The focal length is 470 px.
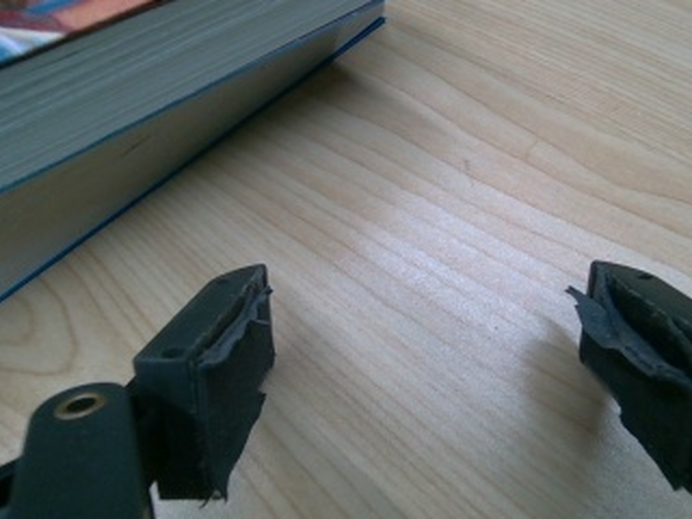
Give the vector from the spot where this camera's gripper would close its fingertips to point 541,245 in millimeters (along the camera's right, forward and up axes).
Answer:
(31, 4, 10)

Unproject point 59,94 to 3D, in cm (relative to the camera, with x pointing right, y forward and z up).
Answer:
(-4.8, 8.4, 2.8)

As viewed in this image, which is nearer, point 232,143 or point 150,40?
point 150,40

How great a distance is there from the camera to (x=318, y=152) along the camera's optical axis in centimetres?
13.7

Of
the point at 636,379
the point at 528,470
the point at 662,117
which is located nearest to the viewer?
the point at 636,379

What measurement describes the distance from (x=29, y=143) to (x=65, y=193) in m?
0.03

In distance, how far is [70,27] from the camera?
0.08 meters

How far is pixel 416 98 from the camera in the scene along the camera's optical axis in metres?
0.14

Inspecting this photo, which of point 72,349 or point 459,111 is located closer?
point 72,349

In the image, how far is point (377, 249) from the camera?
0.12 metres

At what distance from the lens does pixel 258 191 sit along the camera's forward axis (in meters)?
0.13

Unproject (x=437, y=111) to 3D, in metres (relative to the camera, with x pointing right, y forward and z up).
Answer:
(0.028, 0.142, 0.045)

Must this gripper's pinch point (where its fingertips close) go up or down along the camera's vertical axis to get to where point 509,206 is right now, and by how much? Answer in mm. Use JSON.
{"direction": "up", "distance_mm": 21}

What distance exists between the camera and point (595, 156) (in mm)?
128

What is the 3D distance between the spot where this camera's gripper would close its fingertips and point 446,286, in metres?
0.005

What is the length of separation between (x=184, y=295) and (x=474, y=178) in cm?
8.1

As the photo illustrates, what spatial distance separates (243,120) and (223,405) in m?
0.10

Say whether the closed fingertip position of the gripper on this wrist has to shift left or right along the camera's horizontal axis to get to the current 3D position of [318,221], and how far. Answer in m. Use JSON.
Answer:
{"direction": "left", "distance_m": 0.026}

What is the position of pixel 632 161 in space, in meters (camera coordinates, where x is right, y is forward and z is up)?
(0.082, 0.126, 0.028)

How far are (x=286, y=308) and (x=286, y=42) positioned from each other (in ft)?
0.20

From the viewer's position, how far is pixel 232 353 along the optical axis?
0.233 feet

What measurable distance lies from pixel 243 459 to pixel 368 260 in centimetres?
5.2

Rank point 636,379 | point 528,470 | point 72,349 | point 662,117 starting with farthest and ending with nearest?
1. point 662,117
2. point 72,349
3. point 528,470
4. point 636,379

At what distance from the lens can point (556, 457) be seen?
9.1cm

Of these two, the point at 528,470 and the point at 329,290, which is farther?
the point at 329,290

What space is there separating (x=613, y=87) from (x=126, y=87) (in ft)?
0.45

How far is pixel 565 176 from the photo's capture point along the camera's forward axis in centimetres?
12.5
